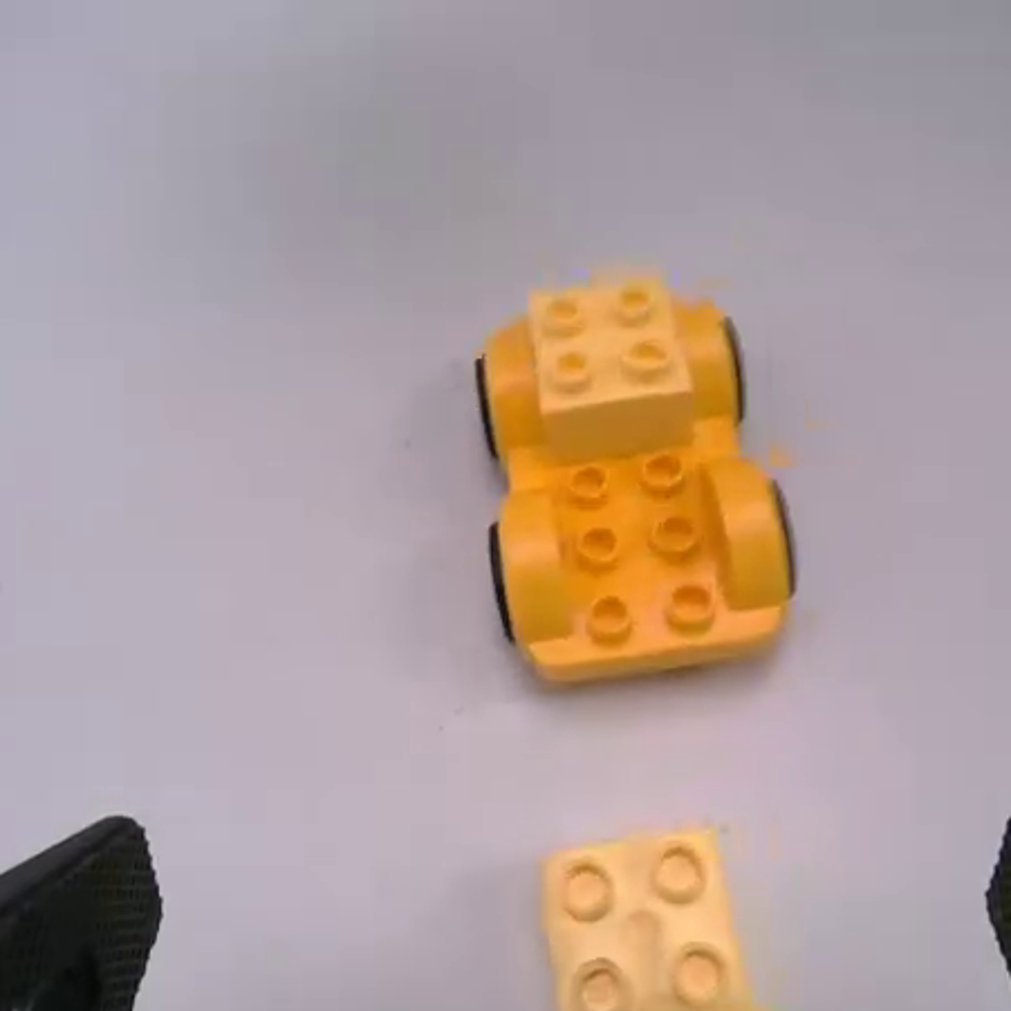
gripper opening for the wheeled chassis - 51 mm
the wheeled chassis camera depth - 182 mm
